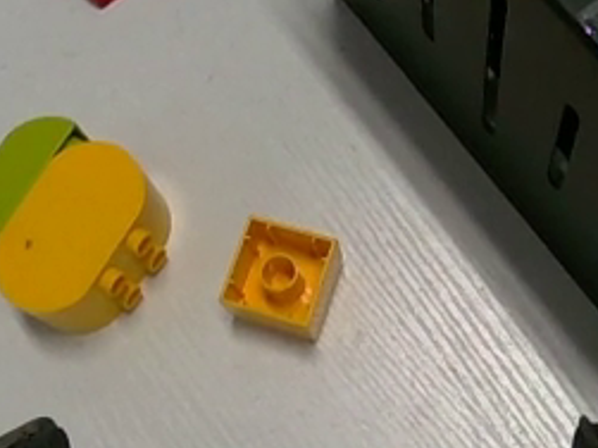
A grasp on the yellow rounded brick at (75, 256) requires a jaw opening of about 2 inches.
